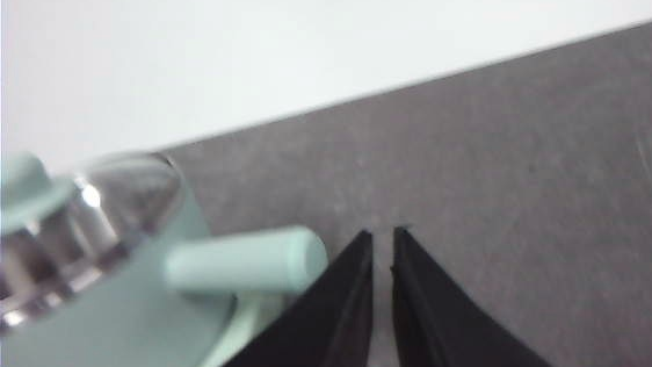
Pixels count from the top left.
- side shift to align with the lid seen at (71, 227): 17.8 cm left
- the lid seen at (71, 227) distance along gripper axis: 15.6 cm
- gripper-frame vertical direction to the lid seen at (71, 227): down
